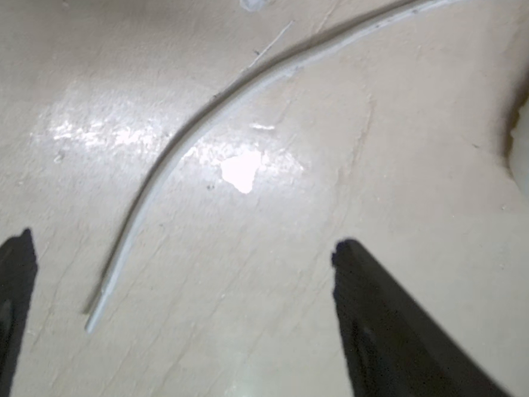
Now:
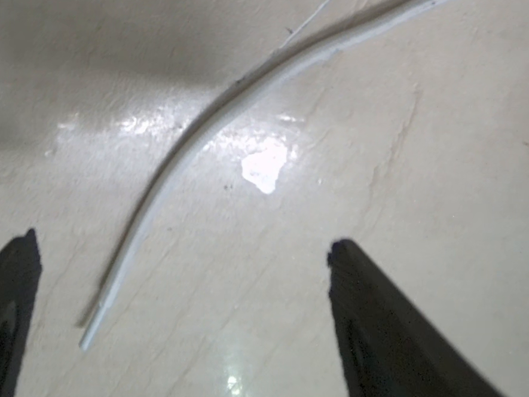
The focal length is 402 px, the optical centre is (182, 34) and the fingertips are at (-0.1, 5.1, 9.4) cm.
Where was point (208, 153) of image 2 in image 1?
[192, 158]
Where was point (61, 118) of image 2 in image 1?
[67, 129]
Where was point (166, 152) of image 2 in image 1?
[156, 157]
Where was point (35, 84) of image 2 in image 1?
[46, 101]
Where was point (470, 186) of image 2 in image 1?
[427, 185]
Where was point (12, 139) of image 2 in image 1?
[27, 148]
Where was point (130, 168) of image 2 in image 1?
[125, 171]
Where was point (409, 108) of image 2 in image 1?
[366, 116]
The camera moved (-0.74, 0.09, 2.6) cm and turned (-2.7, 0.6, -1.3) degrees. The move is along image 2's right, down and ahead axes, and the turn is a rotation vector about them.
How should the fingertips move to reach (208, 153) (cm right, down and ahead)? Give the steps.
Match in image 1: (192, 158)
Lens distortion: small
Corrected for the turn = (192, 158) rotated by (2.7, -0.6, 1.3) degrees = (185, 138)
Shift in x = 185 - 208 = -23 px
Pixels from centre = 185 - 182 = 3 px
Depth = (focal length × move right - pixels from centre × move ahead) / shift = (402 × (-0.74) - 3 × 2.6) / (-23) = (-297.48 - 7.8) / (-23) = -305.28 / (-23) = 13.3 cm
Right of the camera ≈ 0.9 cm
Down from the camera ≈ 3.7 cm
From the fingertips = (right, down, depth) - fingertips = (0.9, 3.7, 13.3) - (-0.1, 5.1, 9.4) = (1.0, -1.4, 3.9) cm
Between the fingers? no
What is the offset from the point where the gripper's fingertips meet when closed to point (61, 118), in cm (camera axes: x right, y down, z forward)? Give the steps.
Match in image 1: (67, 129)
Lens distortion: small, but non-square pixels can throw off triangulation
Estimated depth ≈ 11.9 cm
Right of the camera ≈ -3.6 cm
Down from the camera ≈ 2.3 cm
From the fingertips = (right, down, depth) - fingertips = (-3.6, 2.3, 11.9) - (-0.1, 5.1, 9.4) = (-3.5, -2.8, 2.5) cm
Between the fingers? no
